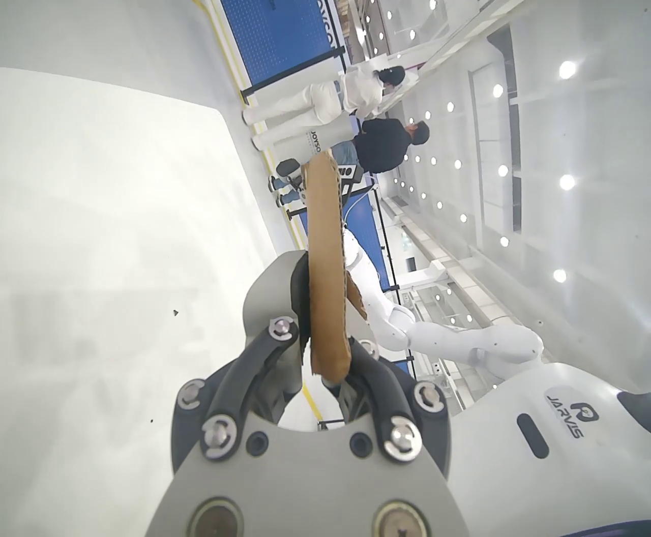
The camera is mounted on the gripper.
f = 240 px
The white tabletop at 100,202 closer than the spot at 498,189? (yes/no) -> yes
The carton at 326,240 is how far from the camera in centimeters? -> 10 cm
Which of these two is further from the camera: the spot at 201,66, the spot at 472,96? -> the spot at 472,96
